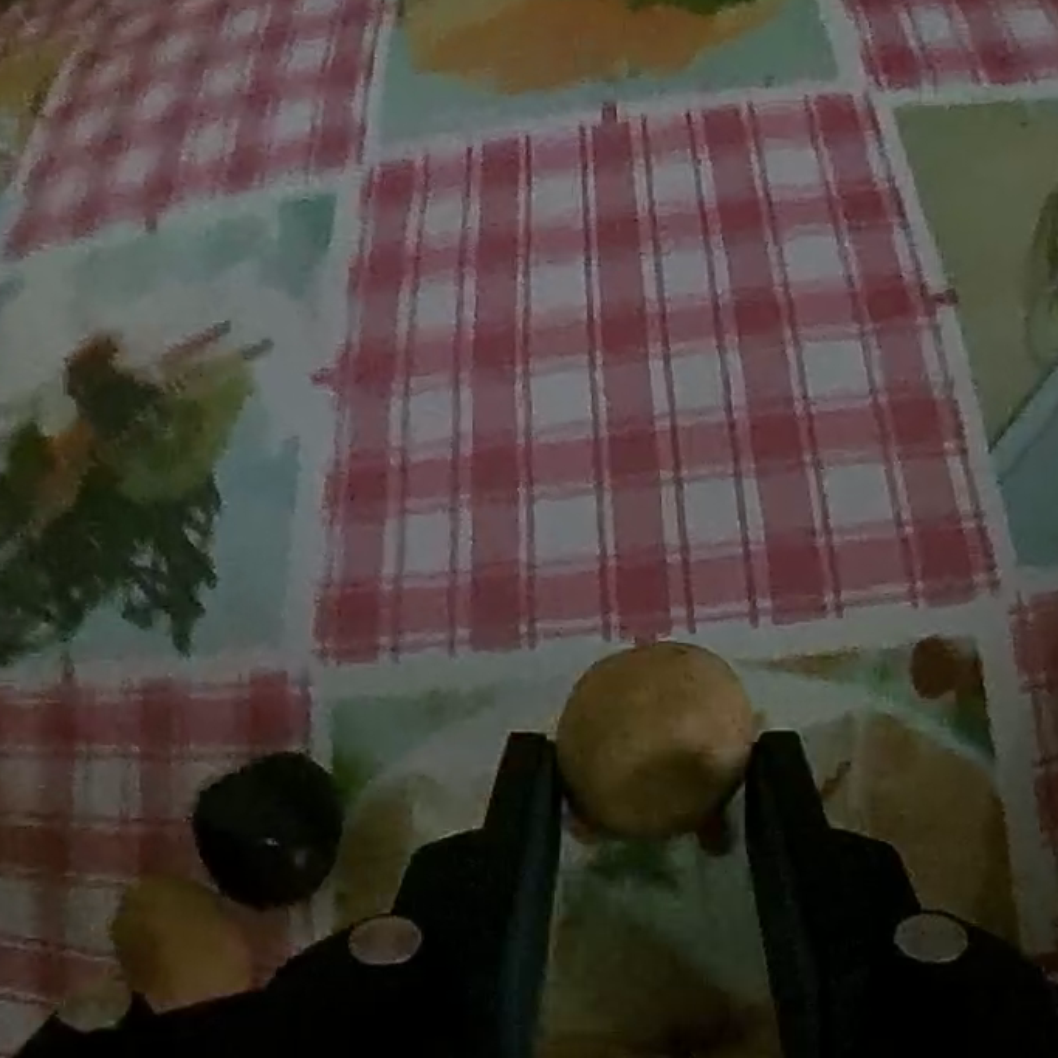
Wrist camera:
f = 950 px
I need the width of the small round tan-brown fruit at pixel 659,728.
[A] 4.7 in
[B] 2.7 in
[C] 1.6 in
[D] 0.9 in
[D]
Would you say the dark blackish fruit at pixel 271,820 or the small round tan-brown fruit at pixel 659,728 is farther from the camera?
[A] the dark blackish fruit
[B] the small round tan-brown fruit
[A]
